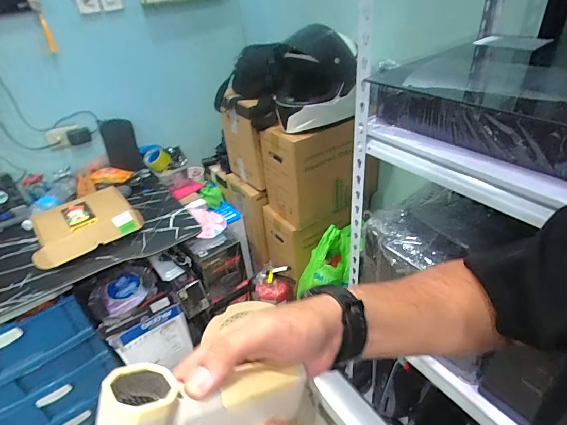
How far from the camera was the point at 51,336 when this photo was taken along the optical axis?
1.09m

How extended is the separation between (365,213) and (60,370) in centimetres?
116.7

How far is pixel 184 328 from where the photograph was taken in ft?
4.55

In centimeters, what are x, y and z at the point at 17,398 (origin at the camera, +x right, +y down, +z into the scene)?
(-86.1, 60.2, 114.8)

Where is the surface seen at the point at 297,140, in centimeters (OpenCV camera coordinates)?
(4.2, -22.2, 108.7)

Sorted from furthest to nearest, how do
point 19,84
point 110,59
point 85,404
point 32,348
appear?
point 110,59
point 85,404
point 19,84
point 32,348

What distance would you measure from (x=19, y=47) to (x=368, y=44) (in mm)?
1165

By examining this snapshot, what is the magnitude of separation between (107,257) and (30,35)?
30.31 inches

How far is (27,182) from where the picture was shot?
1330 millimetres

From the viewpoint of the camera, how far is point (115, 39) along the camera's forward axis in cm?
144.3

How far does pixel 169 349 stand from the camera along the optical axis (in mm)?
1388

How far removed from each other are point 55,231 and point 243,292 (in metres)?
0.69

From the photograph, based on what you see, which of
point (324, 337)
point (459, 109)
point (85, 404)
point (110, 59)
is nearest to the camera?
point (324, 337)

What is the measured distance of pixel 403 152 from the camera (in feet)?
1.99

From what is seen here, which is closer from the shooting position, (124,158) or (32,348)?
(32,348)

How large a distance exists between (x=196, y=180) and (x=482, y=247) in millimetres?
1269

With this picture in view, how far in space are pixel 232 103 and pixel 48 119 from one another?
682mm

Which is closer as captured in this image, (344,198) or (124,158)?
(344,198)

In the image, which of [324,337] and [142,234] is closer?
[324,337]

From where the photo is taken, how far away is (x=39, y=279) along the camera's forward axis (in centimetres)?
104.4

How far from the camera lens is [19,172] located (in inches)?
51.59

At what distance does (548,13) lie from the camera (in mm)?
684

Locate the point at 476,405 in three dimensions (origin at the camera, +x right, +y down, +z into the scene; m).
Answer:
(0.402, 0.402, 0.739)
